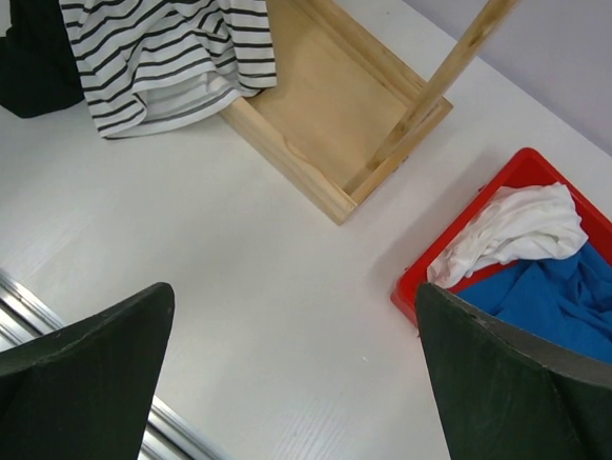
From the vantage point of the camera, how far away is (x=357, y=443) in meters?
0.466

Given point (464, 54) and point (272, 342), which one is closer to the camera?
point (464, 54)

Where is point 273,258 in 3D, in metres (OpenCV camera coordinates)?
(-0.040, 0.036, 0.517)

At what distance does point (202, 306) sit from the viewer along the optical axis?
48.1cm

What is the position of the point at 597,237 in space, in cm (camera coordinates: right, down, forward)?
(39.2, 1.0, 54.9)

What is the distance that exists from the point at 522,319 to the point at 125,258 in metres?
0.503

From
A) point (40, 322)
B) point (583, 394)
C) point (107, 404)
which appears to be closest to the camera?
point (583, 394)

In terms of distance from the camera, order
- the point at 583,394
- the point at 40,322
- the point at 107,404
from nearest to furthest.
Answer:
the point at 583,394 < the point at 107,404 < the point at 40,322

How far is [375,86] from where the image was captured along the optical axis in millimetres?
626

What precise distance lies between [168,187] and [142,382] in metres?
0.430

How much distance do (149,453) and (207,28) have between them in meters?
0.492

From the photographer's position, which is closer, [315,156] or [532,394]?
[532,394]

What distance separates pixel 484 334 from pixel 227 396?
1.359 ft

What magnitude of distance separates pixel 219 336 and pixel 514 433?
0.425 metres

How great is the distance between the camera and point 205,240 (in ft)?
1.663

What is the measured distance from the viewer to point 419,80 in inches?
23.20

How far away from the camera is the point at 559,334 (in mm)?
522

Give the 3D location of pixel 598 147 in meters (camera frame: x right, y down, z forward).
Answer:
(0.492, -0.138, 0.689)

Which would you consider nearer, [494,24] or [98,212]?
[494,24]

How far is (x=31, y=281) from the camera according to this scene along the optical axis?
45.3cm

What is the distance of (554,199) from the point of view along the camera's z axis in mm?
529

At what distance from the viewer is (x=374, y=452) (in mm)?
467

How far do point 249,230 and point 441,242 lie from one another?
0.233 meters
